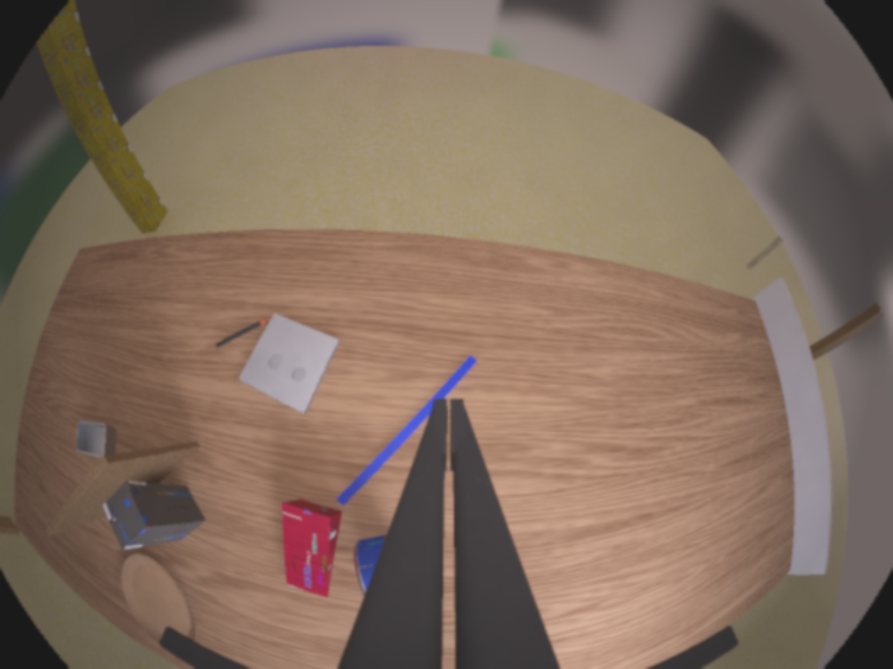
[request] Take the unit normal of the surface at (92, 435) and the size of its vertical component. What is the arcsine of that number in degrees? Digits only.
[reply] 88
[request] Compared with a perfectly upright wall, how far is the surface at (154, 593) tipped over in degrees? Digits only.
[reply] 90
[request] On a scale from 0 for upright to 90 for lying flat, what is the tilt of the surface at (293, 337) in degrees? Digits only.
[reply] 90
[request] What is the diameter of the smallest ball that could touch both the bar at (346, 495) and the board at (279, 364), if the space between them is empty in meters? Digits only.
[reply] 0.093
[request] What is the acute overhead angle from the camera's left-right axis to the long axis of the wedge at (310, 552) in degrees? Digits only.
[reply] 81
